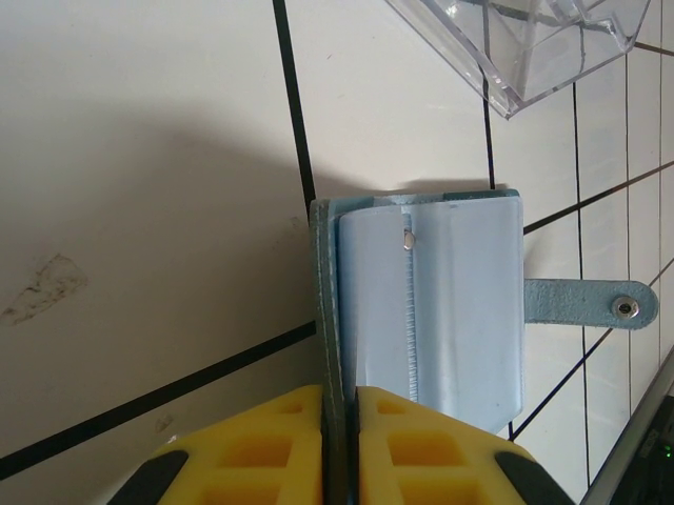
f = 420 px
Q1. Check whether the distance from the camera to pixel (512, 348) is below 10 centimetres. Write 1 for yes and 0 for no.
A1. 0

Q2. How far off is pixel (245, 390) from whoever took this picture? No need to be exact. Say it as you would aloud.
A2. eleven centimetres

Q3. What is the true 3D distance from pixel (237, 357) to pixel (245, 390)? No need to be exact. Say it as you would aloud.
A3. one centimetre

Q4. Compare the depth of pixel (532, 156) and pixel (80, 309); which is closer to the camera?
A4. pixel (80, 309)

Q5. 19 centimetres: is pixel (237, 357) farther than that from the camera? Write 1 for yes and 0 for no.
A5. 0

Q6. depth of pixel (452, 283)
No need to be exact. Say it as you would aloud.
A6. fourteen centimetres

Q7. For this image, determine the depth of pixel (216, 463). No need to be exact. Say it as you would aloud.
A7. six centimetres

